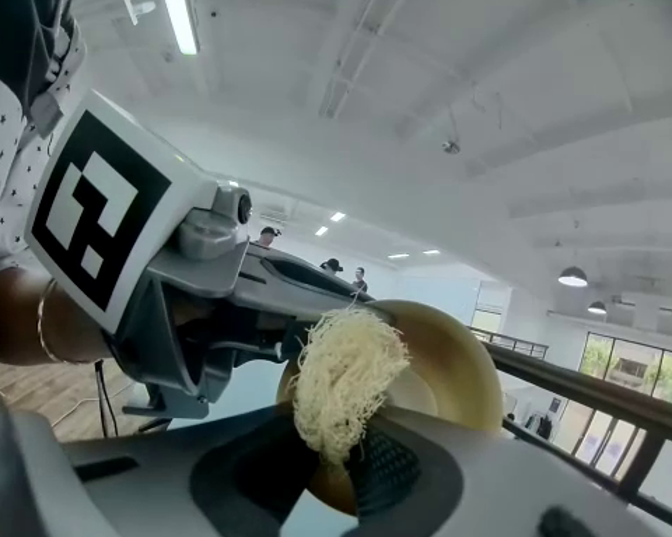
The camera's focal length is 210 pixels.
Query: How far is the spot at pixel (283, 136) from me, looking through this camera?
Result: 2731mm
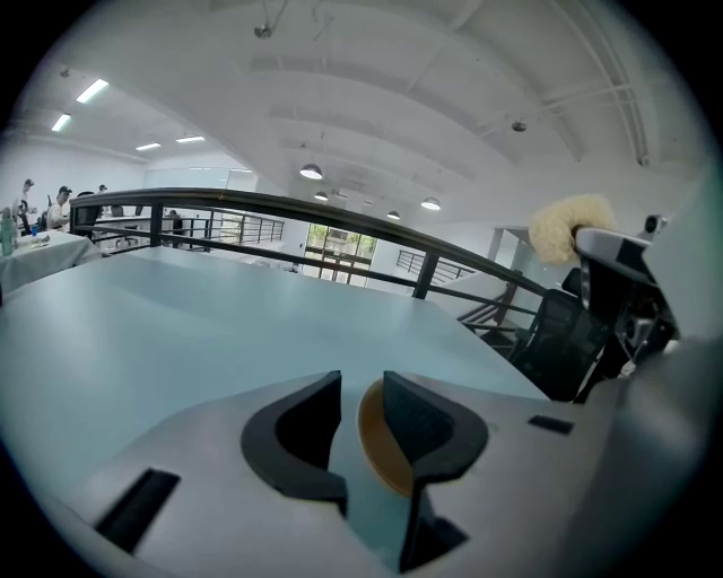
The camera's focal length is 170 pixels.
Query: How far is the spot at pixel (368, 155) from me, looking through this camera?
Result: 4139mm
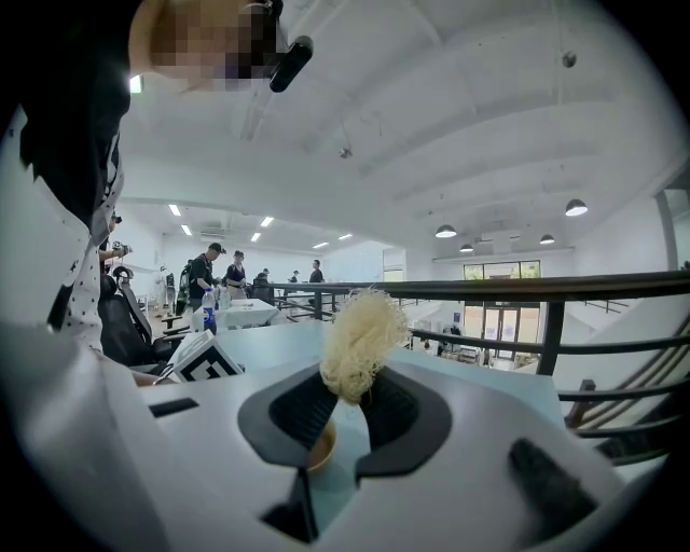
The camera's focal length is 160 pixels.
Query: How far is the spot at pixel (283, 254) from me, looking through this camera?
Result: 6313mm
